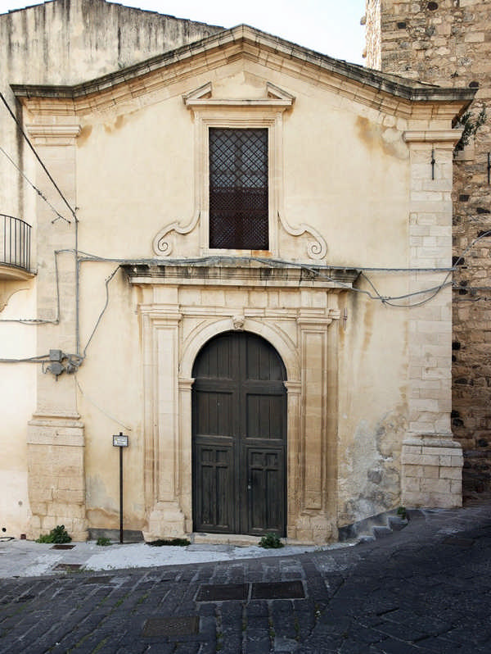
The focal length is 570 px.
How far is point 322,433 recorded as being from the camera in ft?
28.4

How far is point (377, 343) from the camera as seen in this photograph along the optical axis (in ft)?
28.6

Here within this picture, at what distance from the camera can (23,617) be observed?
6102 mm

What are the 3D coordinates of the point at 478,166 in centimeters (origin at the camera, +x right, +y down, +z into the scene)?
(432, -297, 1066)

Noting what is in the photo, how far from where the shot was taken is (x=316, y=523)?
862 cm

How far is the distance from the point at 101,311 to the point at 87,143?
2.63m

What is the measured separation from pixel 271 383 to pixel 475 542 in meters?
3.50

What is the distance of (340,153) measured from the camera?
8.73m

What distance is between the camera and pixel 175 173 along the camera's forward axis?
349 inches

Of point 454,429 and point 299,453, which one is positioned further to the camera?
point 454,429

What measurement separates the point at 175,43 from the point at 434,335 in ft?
22.1

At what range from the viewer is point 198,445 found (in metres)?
9.02

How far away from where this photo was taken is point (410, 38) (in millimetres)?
11055

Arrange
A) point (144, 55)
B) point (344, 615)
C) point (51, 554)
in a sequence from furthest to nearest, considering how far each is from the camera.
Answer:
point (144, 55)
point (51, 554)
point (344, 615)

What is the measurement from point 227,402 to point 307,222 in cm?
304

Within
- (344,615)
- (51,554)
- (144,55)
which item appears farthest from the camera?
(144,55)

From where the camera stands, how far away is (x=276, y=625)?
5.39 meters

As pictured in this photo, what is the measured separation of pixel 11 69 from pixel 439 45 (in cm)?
777

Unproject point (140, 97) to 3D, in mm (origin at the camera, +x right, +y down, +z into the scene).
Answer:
(-1625, -3535, 8883)

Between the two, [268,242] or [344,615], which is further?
[268,242]

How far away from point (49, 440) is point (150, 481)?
172 cm

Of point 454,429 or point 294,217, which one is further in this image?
point 454,429

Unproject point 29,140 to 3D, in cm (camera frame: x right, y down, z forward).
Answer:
(-339, -293, 904)
